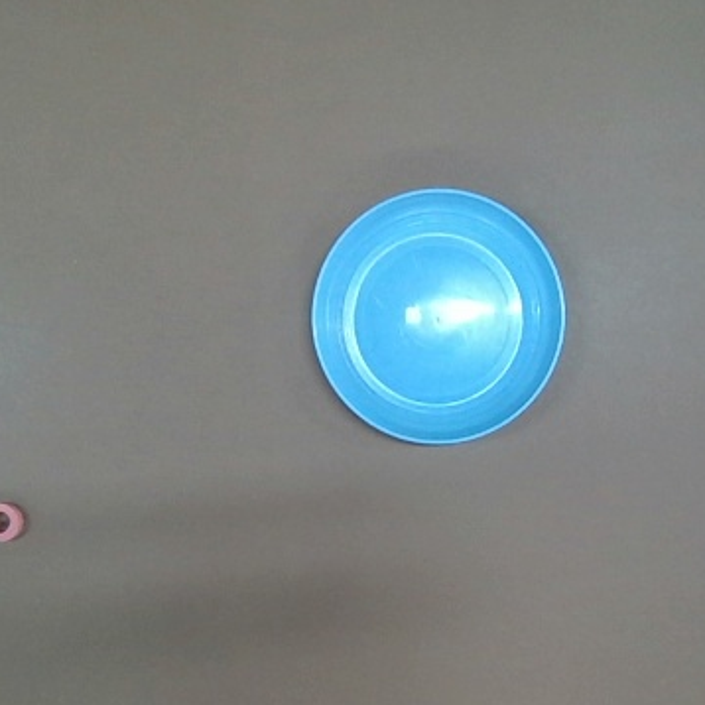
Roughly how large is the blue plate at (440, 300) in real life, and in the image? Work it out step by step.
Real span ≈ 20.0 cm
Edge pixels: (439, 190), (439, 444)
Span in the image = 444 - 190 = 254 px
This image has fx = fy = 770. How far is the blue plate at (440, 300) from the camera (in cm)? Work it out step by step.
Depth = focal length · real span / span in the image = 770 · 20.0 / 254 = 60.6 cm
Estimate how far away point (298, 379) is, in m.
0.63
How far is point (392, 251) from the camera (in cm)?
61.0
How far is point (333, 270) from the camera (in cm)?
60.0
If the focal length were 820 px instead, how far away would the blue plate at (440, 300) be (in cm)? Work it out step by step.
Depth = focal length · real span / span in the image = 820 · 20.0 / 254 = 64.6 cm
